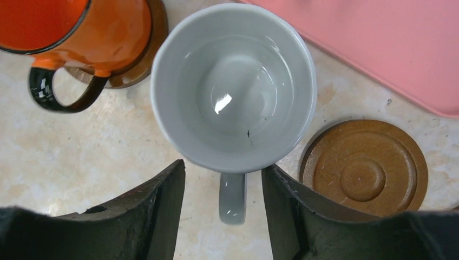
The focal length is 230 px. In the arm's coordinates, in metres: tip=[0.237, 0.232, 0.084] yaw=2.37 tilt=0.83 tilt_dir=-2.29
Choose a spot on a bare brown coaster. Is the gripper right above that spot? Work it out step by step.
Bare brown coaster: at (364, 168)
Going straight down, the gripper lands at: (223, 163)
Gap right in the picture ≈ 0.122 m
Gap up in the picture ≈ -0.015 m
Picture right, in the arm's axes = (cos(yaw), sin(yaw)) = (cos(2.37), sin(2.37)) = (-0.717, 0.697)
Picture up, in the arm's axes = (-sin(yaw), cos(yaw)) = (-0.697, -0.717)
Move = gap right × picture right + gap up × picture up = 0.122 × (-0.717, 0.697) + (-0.015) × (-0.697, -0.717) = (-0.077, 0.096) m
New position = tip + move = (0.237, 0.232) + (-0.077, 0.096) = (0.160, 0.328) m
Distance to move = √((-0.077)² + 0.096²) = 0.123 m
Lined up (within 0.02 m)? 0.123 ≥ 0.02, so no
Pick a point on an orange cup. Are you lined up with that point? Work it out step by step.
Orange cup: at (82, 27)
Going straight down, the gripper lands at: (223, 163)
Gap right in the picture ≈ -0.077 m
Gap up in the picture ≈ 0.078 m
Picture right, in the arm's axes = (cos(yaw), sin(yaw)) = (cos(2.37), sin(2.37)) = (-0.717, 0.697)
Picture up, in the arm's axes = (-sin(yaw), cos(yaw)) = (-0.697, -0.717)
Move = gap right × picture right + gap up × picture up = -0.077 × (-0.717, 0.697) + 0.078 × (-0.697, -0.717) = (0.001, -0.110) m
New position = tip + move = (0.237, 0.232) + (0.001, -0.110) = (0.238, 0.122) m
Distance to move = √(0.001² + (-0.110)²) = 0.110 m
Lined up (within 0.02 m)? 0.110 ≥ 0.02, so no
